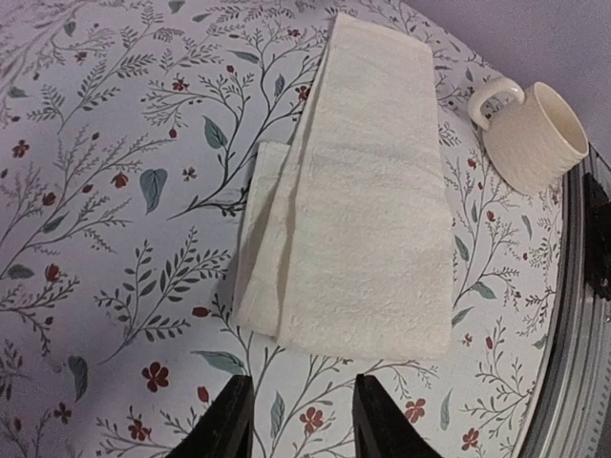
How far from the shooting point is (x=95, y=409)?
142 mm

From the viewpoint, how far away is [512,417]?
0.663ft

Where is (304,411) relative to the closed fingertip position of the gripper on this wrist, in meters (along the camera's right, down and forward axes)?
(0.001, 0.061, 0.080)

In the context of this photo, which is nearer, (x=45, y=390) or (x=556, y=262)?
(x=45, y=390)

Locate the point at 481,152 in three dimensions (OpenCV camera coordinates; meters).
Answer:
(0.189, -0.076, 0.303)

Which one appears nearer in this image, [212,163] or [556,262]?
[212,163]

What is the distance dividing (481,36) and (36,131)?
597mm

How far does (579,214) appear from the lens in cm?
32.2

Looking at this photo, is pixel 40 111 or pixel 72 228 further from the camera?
pixel 40 111

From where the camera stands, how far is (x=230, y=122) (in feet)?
0.774

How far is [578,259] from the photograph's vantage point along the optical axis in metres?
0.289

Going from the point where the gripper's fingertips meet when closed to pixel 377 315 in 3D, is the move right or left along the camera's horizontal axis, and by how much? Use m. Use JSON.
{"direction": "right", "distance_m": 0.045}

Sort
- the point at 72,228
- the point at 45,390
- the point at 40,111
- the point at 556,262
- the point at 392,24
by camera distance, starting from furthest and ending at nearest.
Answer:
1. the point at 392,24
2. the point at 556,262
3. the point at 40,111
4. the point at 72,228
5. the point at 45,390

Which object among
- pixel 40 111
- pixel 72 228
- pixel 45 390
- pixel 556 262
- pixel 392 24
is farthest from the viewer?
pixel 392 24

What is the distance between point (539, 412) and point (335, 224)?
10.58 inches

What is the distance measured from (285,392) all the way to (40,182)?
0.722 feet

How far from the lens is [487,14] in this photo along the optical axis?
38.5 centimetres

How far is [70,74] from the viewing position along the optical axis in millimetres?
216

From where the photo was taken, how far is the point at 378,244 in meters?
0.209

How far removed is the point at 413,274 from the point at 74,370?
8.76 inches

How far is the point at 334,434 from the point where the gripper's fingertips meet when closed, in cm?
11.3

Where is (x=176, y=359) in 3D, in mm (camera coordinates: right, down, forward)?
(-73, 78, 168)

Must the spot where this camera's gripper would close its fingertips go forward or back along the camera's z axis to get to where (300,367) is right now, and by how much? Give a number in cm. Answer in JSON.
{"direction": "forward", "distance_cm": 9.0}

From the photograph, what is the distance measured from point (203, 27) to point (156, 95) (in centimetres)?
10.3

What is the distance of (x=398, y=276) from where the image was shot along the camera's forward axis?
20.2cm

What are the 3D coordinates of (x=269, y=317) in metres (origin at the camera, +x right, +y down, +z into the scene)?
(-0.018, 0.050, 0.170)

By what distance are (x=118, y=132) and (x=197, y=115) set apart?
0.062 m
